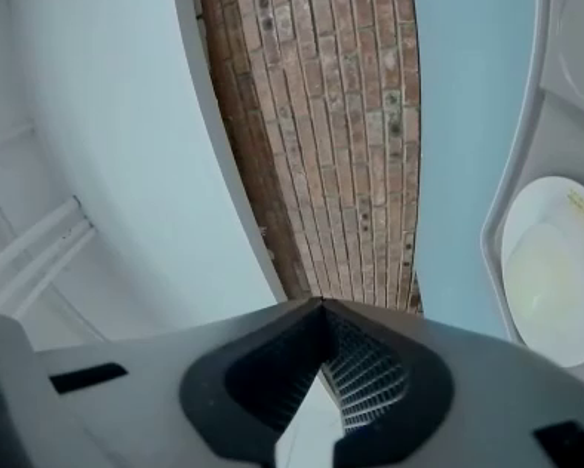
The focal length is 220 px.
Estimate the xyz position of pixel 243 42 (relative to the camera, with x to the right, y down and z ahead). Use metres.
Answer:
(-0.185, -0.636, 0.592)

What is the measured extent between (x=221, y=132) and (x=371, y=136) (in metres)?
0.540

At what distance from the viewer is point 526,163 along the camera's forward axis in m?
0.140

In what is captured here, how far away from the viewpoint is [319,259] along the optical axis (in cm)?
114.3

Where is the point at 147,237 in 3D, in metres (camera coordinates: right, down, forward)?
(-0.865, 0.043, 1.261)

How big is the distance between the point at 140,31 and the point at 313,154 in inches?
30.93

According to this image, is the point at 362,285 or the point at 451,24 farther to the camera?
the point at 362,285

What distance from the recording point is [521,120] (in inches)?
5.01

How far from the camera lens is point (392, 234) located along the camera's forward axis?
0.914 metres

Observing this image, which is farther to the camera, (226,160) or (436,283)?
(226,160)

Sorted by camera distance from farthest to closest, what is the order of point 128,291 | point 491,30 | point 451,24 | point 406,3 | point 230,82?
1. point 128,291
2. point 230,82
3. point 406,3
4. point 451,24
5. point 491,30

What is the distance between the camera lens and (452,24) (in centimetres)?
23.3

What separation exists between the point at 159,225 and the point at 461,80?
1.352 metres

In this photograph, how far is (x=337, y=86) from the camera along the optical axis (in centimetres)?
60.9

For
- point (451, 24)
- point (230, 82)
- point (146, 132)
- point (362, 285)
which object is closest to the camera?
point (451, 24)

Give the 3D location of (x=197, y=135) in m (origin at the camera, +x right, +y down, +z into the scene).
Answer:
(-0.339, -0.334, 0.719)

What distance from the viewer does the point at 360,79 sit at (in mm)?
571

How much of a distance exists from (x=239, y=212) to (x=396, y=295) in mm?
938

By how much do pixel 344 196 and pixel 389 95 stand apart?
0.414 metres

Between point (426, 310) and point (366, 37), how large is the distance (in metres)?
0.957

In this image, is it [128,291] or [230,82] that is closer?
[230,82]

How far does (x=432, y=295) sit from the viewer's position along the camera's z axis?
0.651m

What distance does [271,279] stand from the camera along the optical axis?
3.892 ft
